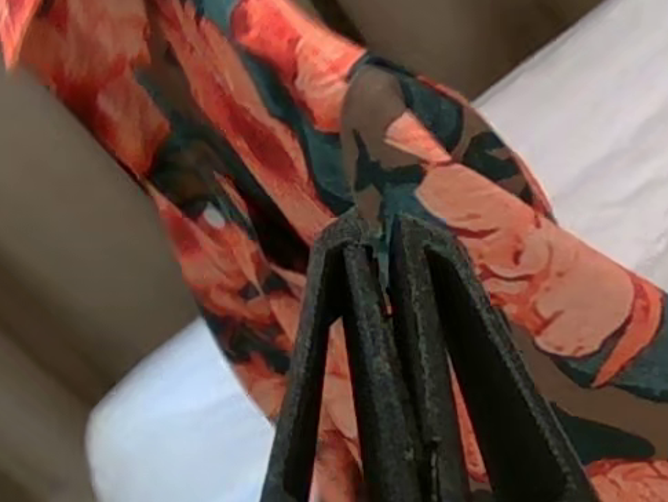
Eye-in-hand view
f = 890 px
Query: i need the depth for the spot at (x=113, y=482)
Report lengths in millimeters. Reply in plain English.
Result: The spot at (x=113, y=482) is at a depth of 1007 millimeters.
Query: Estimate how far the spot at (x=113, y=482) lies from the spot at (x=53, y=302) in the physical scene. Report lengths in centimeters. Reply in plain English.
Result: Taking depth into account, the spot at (x=53, y=302) and the spot at (x=113, y=482) are 61.7 centimeters apart.
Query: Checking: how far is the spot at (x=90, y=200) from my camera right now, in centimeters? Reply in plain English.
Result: From the lens, the spot at (x=90, y=200) is about 146.5 centimeters away.
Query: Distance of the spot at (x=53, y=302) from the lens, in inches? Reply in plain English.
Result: Measured from the camera, the spot at (x=53, y=302) is 60.9 inches away.
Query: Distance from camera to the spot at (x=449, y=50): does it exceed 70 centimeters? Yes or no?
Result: yes
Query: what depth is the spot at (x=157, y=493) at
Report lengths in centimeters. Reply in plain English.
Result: From the lens, the spot at (x=157, y=493) is about 95.1 centimeters away.
